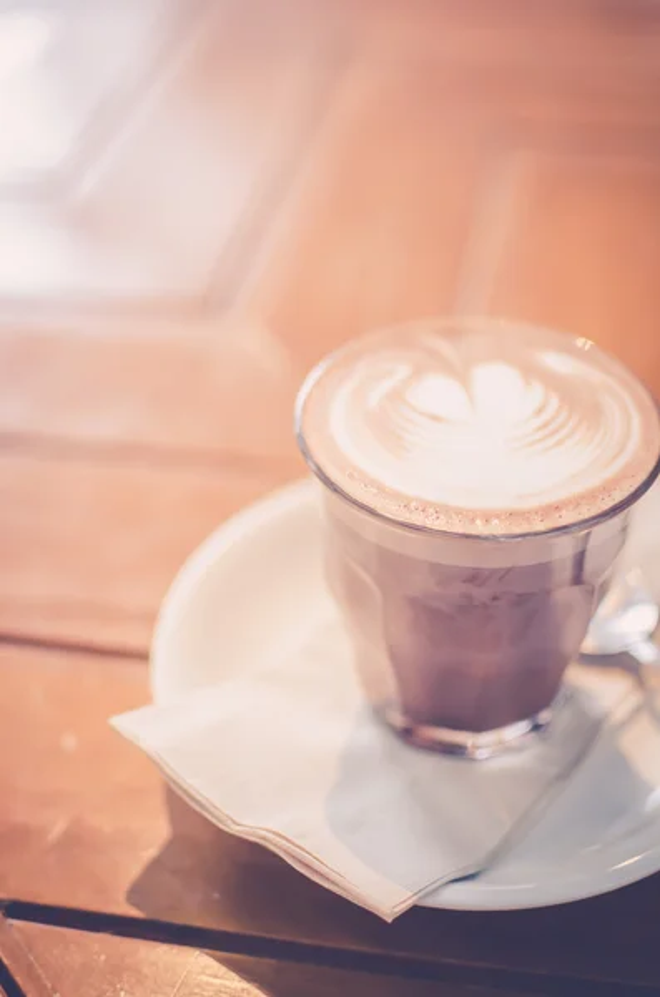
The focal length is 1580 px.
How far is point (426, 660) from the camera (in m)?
0.434
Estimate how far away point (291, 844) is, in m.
0.379
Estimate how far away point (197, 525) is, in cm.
49.7
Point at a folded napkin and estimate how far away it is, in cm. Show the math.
Position in the image: (361, 773)
Edge pixels: (117, 728), (561, 788)
Apparent span = √((561 - 117)² + (788 - 728)²) = 448 px
Actual span ≈ 11.5 cm
Depth = focal length · actual span / apparent span = 1580 · 11.5 / 448 = 40.6 cm
